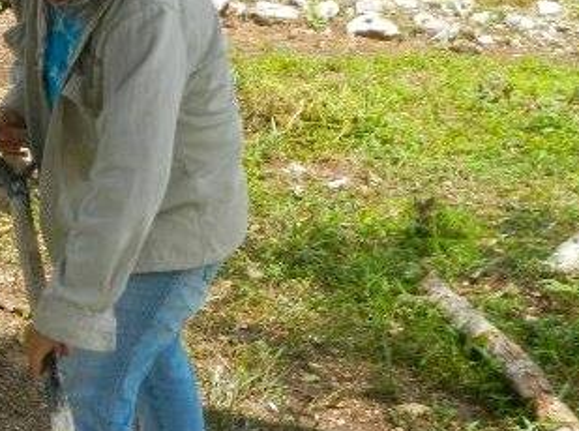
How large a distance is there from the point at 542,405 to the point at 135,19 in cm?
300

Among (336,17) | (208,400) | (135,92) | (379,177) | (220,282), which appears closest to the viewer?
(135,92)

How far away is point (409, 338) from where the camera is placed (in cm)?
572

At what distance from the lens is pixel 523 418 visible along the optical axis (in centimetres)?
514

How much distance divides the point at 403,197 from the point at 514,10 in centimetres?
500

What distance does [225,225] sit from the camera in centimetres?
300

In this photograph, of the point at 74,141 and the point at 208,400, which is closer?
the point at 74,141

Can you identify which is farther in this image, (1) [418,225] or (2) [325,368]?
(1) [418,225]

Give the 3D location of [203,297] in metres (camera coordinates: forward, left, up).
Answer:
(3.08, 0.19, -0.18)

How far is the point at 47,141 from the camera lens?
285 centimetres

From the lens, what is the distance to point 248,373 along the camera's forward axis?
17.5ft

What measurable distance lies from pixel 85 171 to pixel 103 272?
38 cm

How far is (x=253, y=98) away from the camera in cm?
815

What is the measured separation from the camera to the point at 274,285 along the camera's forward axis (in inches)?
241

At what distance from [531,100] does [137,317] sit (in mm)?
6503

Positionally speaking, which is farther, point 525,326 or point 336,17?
point 336,17

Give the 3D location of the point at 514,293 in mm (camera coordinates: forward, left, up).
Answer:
(6229, -998, -348)

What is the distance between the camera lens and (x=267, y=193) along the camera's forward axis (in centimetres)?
710

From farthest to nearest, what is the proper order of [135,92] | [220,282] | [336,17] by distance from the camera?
[336,17], [220,282], [135,92]

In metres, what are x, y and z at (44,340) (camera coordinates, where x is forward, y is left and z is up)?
(2.74, 0.49, -0.25)

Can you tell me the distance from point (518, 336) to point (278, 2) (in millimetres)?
6336

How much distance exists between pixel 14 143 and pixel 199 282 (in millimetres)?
708

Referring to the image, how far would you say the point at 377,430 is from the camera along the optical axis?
16.8 ft
